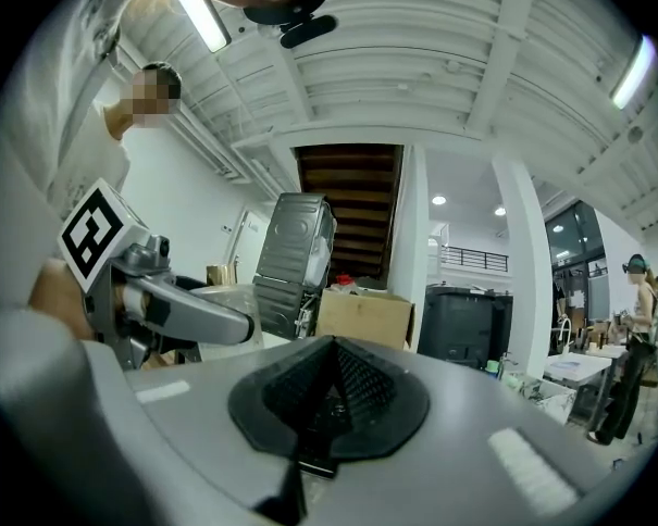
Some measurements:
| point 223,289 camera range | 0.4 feet |
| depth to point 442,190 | 13.0 feet |
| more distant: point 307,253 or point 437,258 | point 437,258 |
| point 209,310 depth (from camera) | 0.3 feet |
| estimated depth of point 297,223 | 4.6 feet |
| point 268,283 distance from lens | 4.4 feet |
